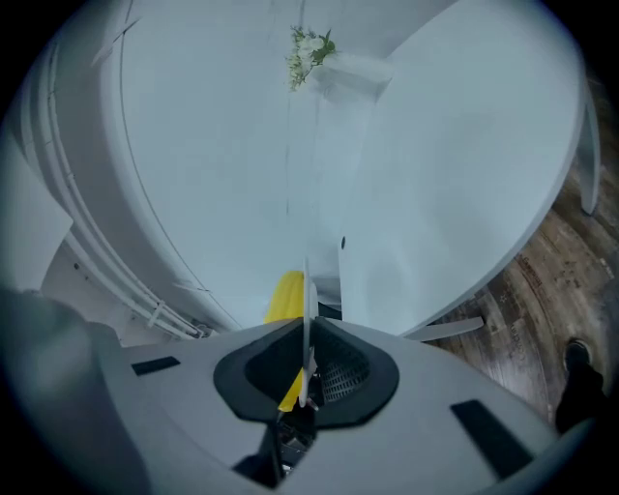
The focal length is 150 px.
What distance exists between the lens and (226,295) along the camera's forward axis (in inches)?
65.28

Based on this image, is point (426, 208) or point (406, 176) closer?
point (426, 208)

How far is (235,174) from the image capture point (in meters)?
0.652

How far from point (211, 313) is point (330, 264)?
2818mm

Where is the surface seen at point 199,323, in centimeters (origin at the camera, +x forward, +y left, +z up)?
(282.9, 277.0, -188.5)

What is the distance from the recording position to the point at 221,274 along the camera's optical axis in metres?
1.316

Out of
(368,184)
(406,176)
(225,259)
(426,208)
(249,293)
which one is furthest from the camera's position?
(249,293)

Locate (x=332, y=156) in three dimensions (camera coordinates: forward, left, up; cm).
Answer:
(57.9, -8.7, 39.9)

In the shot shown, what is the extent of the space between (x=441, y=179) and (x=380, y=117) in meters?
0.390

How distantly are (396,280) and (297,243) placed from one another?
2.425 feet

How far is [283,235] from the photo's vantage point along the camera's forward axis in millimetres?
917

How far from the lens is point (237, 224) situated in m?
0.879

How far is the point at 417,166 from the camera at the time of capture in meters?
0.221

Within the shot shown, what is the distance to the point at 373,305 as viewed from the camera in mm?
347

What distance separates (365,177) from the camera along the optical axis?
1.668 feet

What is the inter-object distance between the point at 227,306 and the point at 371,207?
2.377 meters

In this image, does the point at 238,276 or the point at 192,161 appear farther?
the point at 238,276

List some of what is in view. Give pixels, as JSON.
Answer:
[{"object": "plate", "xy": [307, 299]}, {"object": "corn", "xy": [286, 295]}, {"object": "small plant", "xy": [309, 44]}]
